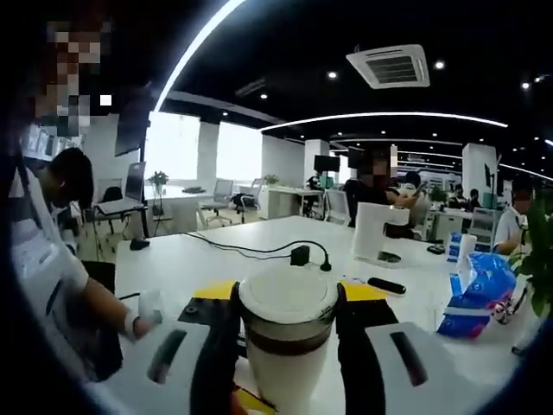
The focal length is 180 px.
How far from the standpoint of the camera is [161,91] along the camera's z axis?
2725 millimetres

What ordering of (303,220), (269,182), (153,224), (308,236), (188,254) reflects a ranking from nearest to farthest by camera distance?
1. (188,254)
2. (308,236)
3. (303,220)
4. (153,224)
5. (269,182)

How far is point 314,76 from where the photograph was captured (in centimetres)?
279.8

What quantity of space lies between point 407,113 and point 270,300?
4463 mm

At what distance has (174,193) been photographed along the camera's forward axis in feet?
7.94

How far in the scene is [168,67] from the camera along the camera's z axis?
2050 mm

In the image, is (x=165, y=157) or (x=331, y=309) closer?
(x=331, y=309)

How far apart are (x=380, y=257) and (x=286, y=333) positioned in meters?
0.66

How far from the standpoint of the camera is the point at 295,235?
91.0 centimetres

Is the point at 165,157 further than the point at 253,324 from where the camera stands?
Yes

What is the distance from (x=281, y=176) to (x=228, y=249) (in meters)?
5.89

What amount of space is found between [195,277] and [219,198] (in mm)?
3308

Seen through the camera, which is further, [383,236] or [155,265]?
[383,236]

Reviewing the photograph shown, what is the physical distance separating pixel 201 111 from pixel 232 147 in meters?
1.54

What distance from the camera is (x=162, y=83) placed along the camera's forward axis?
8.106 feet

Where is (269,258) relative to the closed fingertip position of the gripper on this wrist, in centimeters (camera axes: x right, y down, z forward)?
(-7.1, 14.9, 49.9)

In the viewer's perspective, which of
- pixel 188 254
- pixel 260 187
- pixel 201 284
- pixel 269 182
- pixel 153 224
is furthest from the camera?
pixel 269 182

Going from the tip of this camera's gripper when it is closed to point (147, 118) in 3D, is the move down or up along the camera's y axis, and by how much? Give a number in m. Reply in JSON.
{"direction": "up", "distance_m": 0.531}

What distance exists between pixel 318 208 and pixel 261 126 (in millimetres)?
3443

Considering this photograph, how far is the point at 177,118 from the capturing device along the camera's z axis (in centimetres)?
397.7

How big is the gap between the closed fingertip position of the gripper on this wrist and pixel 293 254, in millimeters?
453

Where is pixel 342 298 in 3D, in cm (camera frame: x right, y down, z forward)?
(3.1, 5.2, 8.5)

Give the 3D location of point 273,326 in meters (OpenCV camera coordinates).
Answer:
(-0.006, 0.059, 0.071)

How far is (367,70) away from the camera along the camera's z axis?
6.173 feet

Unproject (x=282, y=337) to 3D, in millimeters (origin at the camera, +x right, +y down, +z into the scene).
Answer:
(-2, 67, 71)

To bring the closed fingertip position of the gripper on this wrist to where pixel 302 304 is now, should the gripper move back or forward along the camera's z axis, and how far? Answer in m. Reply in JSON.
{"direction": "back", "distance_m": 0.047}

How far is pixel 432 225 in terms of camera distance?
2082 mm
